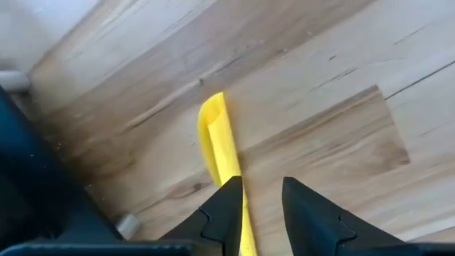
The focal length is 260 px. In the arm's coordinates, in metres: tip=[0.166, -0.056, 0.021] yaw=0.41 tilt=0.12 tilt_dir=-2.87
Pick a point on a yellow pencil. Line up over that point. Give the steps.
Yellow pencil: at (222, 160)
Where the gripper would land: (268, 163)
Error right in the image ≈ -0.024 m
Error up in the image ≈ 0.003 m
Image right, in the arm's axes = (cos(yaw), sin(yaw)) = (cos(0.41), sin(0.41)) = (0.917, 0.399)
Image up, in the arm's axes = (-sin(yaw), cos(yaw)) = (-0.399, 0.917)
Move = error right × image right + error up × image up = -0.024 × (0.917, 0.399) + 0.003 × (-0.399, 0.917) = (-0.023, -0.007) m
New position = tip + move = (0.166, -0.056) + (-0.023, -0.007) = (0.143, -0.063) m
Length of the move = √((-0.023)² + (-0.007)²) = 0.024 m
Already lined up (within 0.02 m)? 0.024 ≥ 0.02, so no
